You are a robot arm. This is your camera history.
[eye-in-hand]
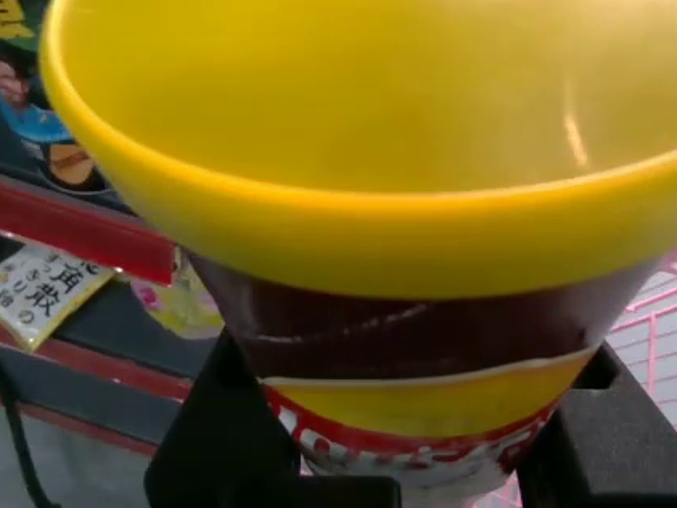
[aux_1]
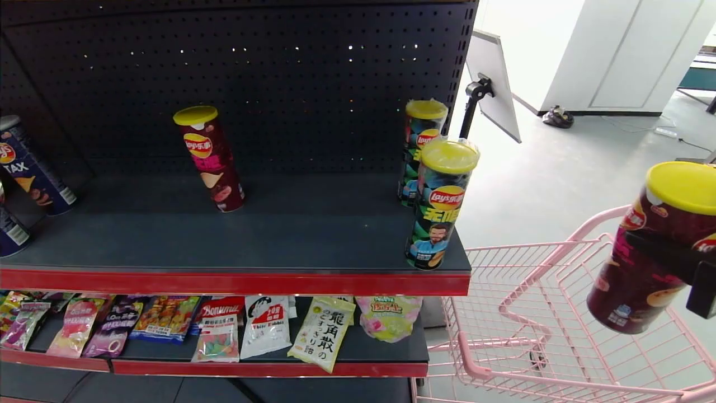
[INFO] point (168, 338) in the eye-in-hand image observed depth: 71.2 centimetres
